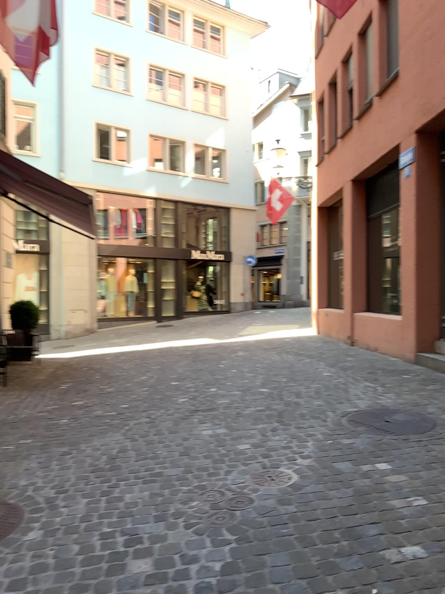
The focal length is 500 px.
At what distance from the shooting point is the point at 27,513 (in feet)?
8.87

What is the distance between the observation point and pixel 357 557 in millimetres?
2115

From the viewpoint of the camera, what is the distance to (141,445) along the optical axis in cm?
371

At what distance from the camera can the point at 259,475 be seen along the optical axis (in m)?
3.03

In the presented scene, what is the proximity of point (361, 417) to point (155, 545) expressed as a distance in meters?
2.34

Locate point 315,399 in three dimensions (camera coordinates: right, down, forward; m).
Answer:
(0.89, 1.00, 4.78)

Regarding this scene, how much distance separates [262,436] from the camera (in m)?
3.78

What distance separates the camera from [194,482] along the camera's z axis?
298cm

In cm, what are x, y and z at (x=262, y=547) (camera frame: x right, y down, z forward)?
(17, 113, 222)

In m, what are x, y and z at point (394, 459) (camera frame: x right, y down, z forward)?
(1.09, 1.04, 3.16)

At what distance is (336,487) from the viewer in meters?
2.80

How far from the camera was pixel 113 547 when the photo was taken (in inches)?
90.7

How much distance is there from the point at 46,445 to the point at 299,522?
2.28 metres

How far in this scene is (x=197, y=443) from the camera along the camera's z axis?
370 cm
